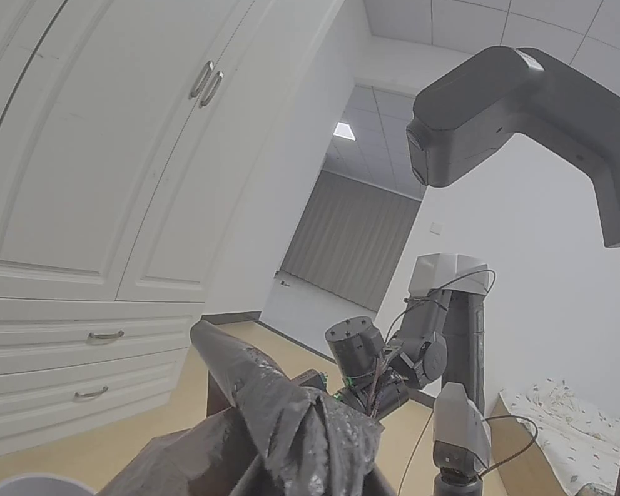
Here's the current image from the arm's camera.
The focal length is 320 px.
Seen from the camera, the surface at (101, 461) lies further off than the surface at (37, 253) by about 0.16 m.
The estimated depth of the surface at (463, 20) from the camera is 2.11 m.
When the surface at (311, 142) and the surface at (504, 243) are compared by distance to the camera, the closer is the surface at (504, 243).
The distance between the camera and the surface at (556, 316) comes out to 1.96 m.
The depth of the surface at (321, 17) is 1.06 m.
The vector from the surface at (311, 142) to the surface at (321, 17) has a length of 1.59 m.
